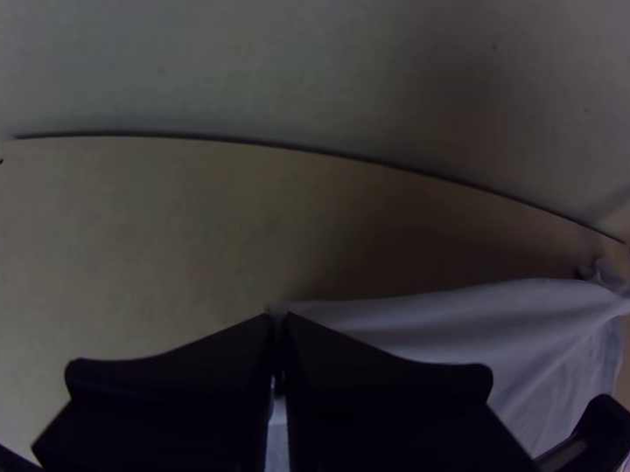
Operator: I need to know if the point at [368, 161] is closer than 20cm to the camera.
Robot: no
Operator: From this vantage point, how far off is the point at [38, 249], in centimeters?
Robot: 17.1cm
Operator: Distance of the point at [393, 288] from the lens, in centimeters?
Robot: 23.5cm
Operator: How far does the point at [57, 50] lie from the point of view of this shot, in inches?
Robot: 5.2in
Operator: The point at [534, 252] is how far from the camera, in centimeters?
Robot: 30.5cm
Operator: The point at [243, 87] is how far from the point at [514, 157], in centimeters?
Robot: 28.0cm
